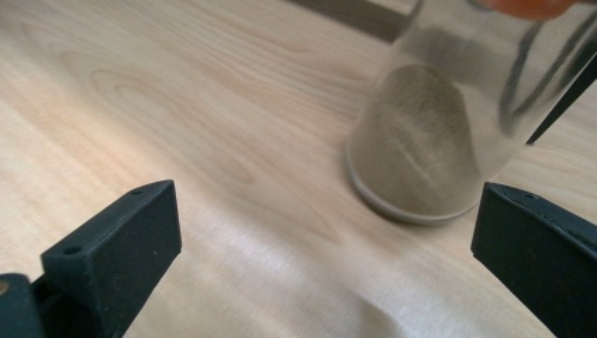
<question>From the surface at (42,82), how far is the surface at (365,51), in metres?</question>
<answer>~0.211m</answer>
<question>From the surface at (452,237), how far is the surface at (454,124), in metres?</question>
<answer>~0.057m</answer>
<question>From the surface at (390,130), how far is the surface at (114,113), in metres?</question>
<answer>~0.132m</answer>
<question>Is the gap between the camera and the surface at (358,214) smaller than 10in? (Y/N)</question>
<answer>Y</answer>
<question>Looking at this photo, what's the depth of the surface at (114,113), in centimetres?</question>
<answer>Looks like 15.1cm.</answer>
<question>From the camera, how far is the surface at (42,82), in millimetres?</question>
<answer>It's 157mm away.</answer>
